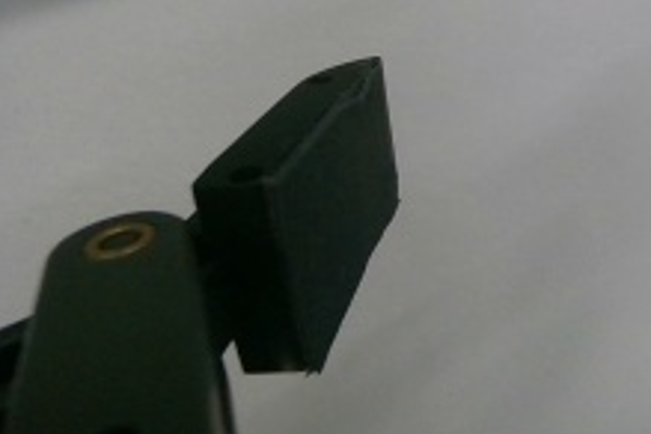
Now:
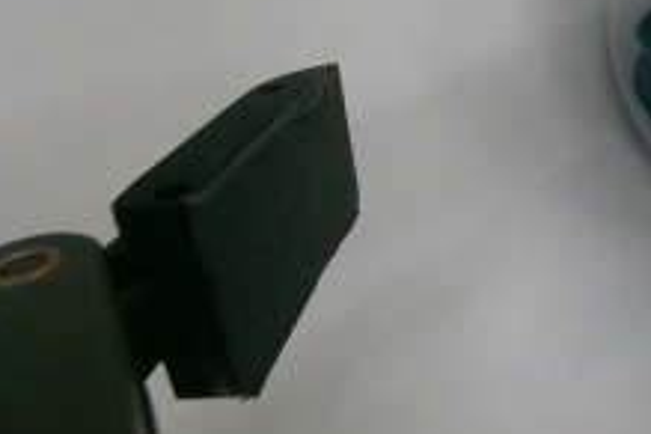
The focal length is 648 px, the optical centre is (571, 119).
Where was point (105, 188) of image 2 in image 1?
hidden
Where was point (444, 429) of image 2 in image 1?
out of view
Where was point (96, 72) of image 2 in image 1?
hidden
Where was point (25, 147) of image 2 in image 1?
hidden
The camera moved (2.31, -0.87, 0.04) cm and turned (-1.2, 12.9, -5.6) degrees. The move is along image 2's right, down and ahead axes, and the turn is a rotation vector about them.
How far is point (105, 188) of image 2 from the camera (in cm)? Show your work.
Same point in image 1: hidden, so can't triangulate
Depth by eye ≈ 14.7 cm
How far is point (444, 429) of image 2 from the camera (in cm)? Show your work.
Same point in image 1: out of view, so can't triangulate
Depth by eye ≈ 15.8 cm
